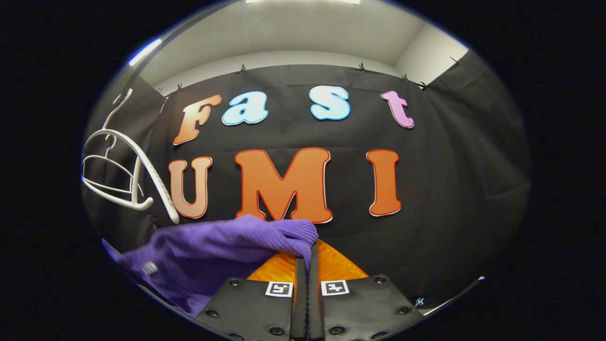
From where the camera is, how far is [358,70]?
30.71 inches

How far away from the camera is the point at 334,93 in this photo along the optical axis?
2.275 feet

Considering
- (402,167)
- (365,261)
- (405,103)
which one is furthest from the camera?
(405,103)

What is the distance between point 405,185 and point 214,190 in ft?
2.835

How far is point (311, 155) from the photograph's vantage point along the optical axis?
603 mm

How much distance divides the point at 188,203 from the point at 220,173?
0.260 meters

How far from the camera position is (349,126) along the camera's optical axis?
2.111 ft

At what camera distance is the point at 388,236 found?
554 mm

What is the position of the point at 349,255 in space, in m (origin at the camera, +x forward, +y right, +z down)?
(0.532, 0.188, 0.386)

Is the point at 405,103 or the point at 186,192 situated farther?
the point at 405,103

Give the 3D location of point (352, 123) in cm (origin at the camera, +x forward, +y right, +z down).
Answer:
(64.9, 22.6, -26.9)

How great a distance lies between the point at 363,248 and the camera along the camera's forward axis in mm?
540

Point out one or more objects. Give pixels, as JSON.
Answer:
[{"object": "small pale tag", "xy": [149, 268]}, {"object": "black cloth wall", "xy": [454, 189]}, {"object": "pale ceiling", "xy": [293, 33]}, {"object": "purple knitted garment", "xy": [213, 260]}]

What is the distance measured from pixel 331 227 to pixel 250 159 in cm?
44.5

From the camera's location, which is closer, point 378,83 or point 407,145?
point 407,145

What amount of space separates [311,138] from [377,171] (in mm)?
325

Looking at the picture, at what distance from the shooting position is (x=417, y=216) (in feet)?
1.901

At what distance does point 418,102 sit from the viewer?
29.84 inches
